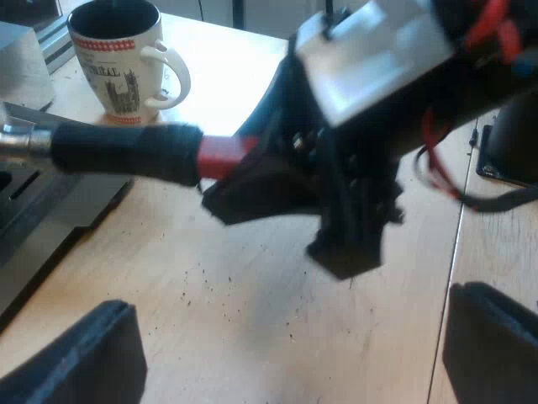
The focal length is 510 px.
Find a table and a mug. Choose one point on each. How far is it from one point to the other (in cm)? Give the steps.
Table: at (252, 320), depth ≈ 36.5 cm
Mug: at (118, 63), depth ≈ 45.0 cm
Offset across the image ≈ 24.1 cm
Depth offset = 45.0 - 36.5 = 8.5 cm
Straight-line distance = sqrt(offset across the image^2 + depth offset^2) = sqrt(24.1^2 + 8.5^2) = 25.6 cm
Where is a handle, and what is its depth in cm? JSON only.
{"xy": [126, 151], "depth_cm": 25.0}
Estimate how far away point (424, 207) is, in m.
0.449
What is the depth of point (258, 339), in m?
0.354
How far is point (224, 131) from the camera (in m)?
0.515
